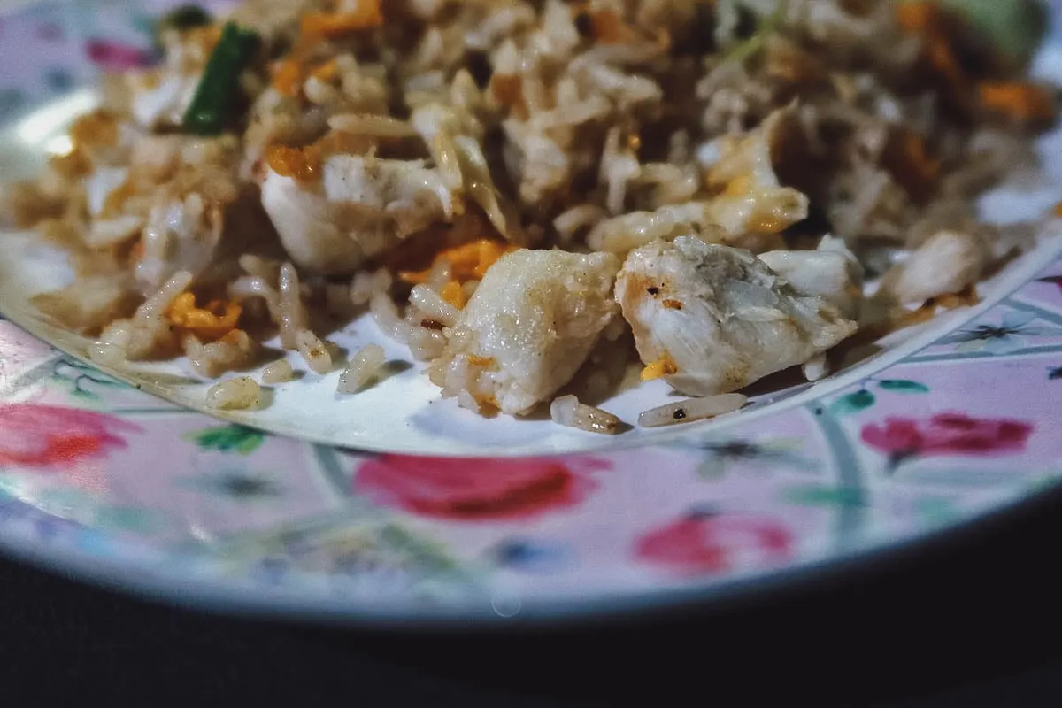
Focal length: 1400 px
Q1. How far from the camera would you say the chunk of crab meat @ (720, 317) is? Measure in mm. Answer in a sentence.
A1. The distance from the camera to the chunk of crab meat @ (720, 317) is 100 millimetres.

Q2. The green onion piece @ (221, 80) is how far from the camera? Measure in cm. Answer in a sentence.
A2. From the viewpoint of this photo, the green onion piece @ (221, 80) is 12.5 centimetres away.

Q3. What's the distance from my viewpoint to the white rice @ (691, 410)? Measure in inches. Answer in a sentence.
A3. In this image, the depth of the white rice @ (691, 410) is roughly 3.9 inches.

